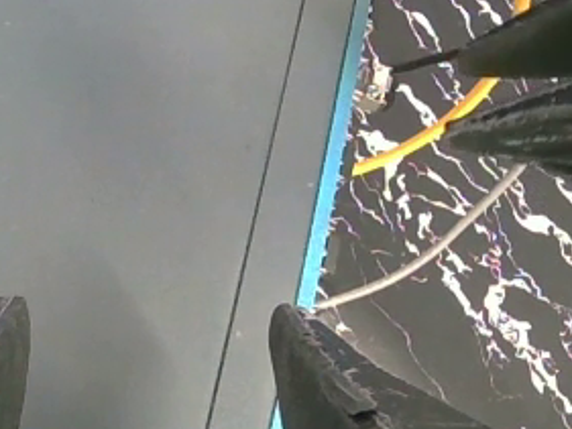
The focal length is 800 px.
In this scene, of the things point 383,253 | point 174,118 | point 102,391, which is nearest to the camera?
point 102,391

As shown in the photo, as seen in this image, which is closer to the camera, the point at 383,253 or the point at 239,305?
the point at 239,305

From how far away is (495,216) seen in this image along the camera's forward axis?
660mm

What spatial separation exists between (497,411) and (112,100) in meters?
0.48

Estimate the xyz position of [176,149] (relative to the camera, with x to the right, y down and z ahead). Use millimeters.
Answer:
(-30, -17, 210)

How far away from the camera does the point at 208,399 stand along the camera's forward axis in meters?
0.19

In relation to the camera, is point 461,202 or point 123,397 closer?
point 123,397

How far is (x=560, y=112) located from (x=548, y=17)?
0.03m

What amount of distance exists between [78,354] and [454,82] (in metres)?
0.56

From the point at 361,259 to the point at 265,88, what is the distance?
384mm

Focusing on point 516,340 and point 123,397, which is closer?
point 123,397

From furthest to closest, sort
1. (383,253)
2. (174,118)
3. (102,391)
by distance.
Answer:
(383,253), (174,118), (102,391)

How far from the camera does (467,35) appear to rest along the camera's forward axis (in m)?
0.71

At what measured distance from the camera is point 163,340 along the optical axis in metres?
0.19

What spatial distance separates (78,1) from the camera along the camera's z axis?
0.696 ft

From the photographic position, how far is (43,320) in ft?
0.60

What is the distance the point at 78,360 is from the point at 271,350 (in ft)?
0.15

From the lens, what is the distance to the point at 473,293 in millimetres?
628

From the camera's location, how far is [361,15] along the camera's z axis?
0.25 meters

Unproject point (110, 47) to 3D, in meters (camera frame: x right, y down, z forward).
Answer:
(-0.048, -0.045, 0.212)

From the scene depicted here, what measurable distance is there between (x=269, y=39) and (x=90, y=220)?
0.08 metres

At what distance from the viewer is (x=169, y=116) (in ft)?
0.70

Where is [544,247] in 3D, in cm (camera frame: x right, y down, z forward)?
(20.2, 2.6, 66.9)
